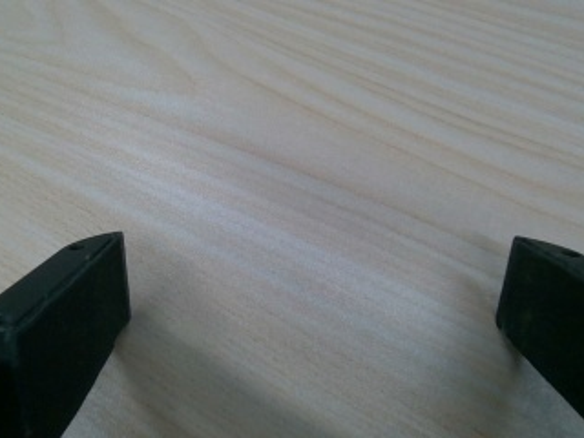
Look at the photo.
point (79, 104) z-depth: 13 centimetres
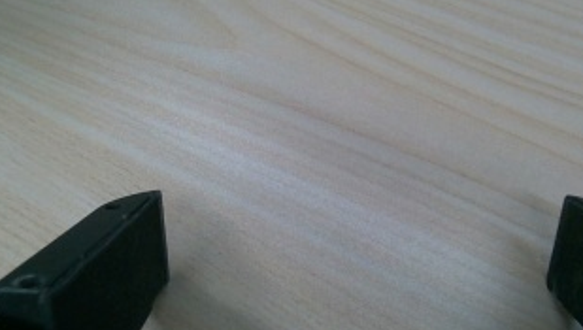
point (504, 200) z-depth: 10 centimetres
